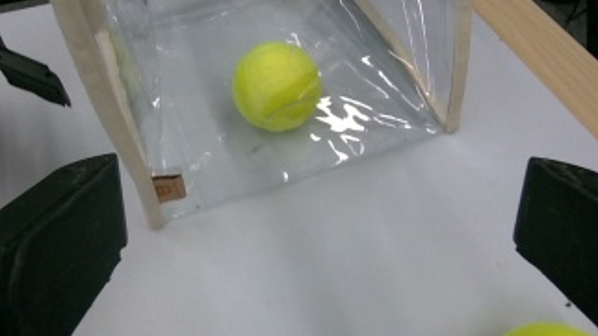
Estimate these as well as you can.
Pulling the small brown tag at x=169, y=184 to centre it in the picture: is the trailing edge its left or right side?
left
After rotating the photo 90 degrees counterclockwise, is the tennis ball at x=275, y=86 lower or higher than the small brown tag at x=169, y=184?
higher
